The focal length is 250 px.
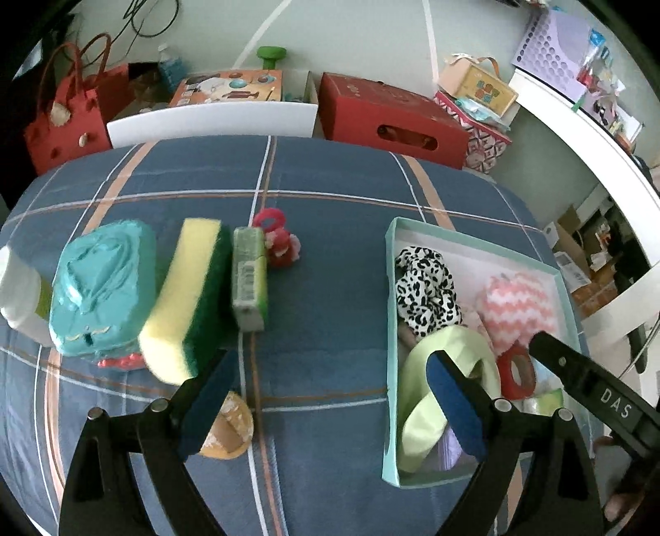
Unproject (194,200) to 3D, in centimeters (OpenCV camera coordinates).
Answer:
(-14.8, -9.2, 24.0)

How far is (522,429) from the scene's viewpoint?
0.052 meters

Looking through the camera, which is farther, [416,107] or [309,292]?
[416,107]

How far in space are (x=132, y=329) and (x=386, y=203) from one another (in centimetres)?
28.7

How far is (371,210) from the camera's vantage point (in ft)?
0.922

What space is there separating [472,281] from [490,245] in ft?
0.174

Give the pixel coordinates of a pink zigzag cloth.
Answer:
[516, 305]

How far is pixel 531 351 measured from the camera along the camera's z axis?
4.94 inches

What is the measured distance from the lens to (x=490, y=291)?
203mm

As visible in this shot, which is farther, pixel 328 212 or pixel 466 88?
pixel 466 88

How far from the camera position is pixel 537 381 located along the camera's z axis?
0.188 meters

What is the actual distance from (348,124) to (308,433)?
0.492 m

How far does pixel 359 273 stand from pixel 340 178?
5.64 inches

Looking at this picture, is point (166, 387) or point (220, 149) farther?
point (220, 149)

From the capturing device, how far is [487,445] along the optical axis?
0.054 m

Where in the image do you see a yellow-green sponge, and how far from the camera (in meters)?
[186,297], 0.115 meters

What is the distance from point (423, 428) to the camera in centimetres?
13.9

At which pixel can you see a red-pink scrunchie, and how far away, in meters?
[276, 243], 0.183 meters

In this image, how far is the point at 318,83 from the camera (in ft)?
1.750

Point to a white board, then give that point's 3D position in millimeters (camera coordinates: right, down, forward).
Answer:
[210,122], at (-197, -271, 329)

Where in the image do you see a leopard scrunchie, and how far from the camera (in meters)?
(425,289), 0.184 meters

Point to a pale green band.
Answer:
(417, 396)

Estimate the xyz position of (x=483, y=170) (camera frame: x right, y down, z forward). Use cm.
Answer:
(47.1, -34.5, 61.3)
